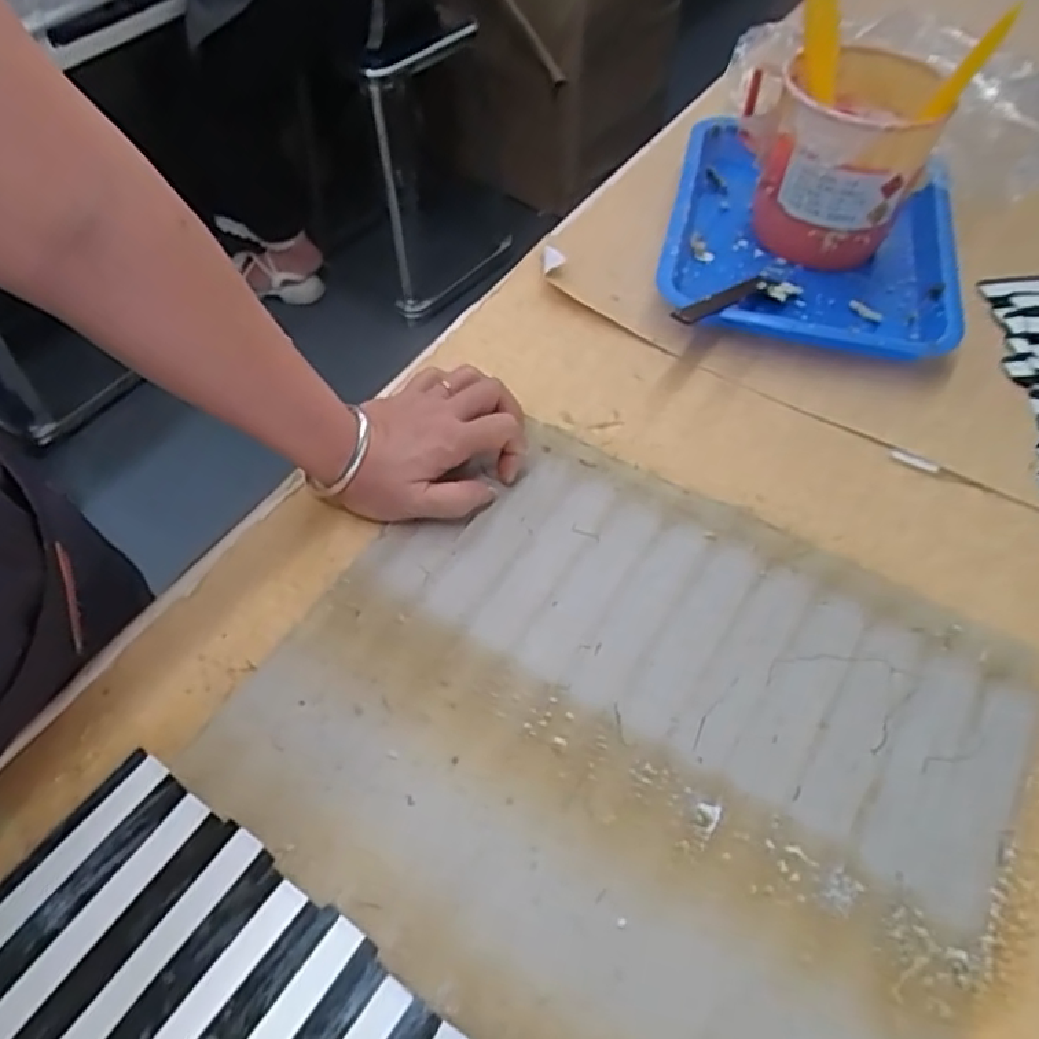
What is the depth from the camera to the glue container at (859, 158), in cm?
60.7
